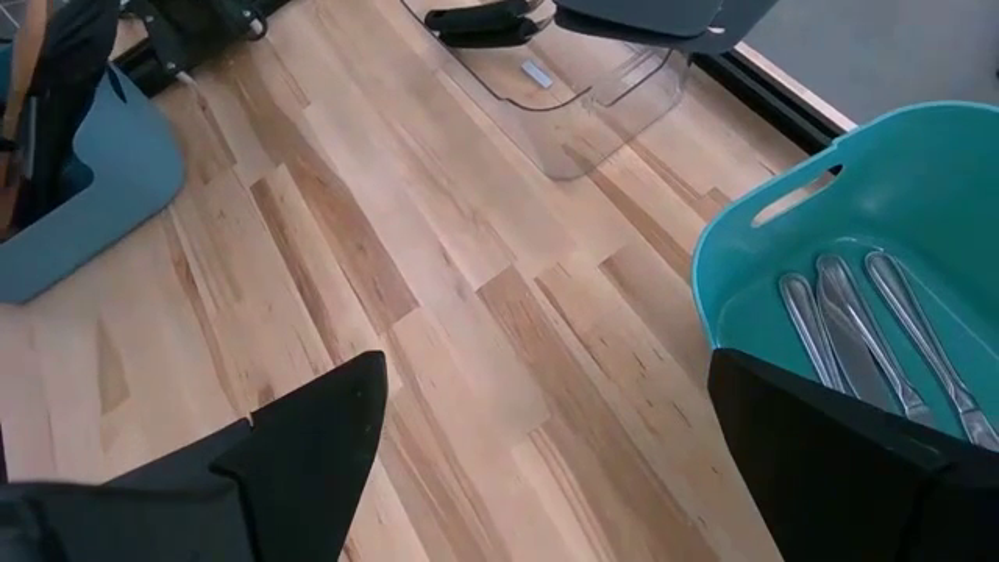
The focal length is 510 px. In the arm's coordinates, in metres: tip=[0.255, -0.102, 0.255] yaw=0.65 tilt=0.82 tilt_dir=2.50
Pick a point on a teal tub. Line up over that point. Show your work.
Teal tub: pixel (907, 202)
Where the gripper would land: (632, 461)
Error right in the image ≈ 0.187 m
Error up in the image ≈ 0.149 m
Image right, in the arm's axes = (cos(yaw), sin(yaw)) = (cos(0.65), sin(0.65)) = (0.796, 0.605)
Image up, in the arm's axes = (-sin(yaw), cos(yaw)) = (-0.605, 0.796)
Move = error right * image right + error up * image up = 0.187 * (0.796, 0.605) + 0.149 * (-0.605, 0.796) = (0.059, 0.232) m
Goal = tip + move = (0.255, -0.102) + (0.059, 0.232) = (0.314, 0.130) m
Distance to move = sqrt(0.059^2 + 0.232^2) = 0.239 m
Already lined up (within 0.02 m)? 0.239 >= 0.02, so no
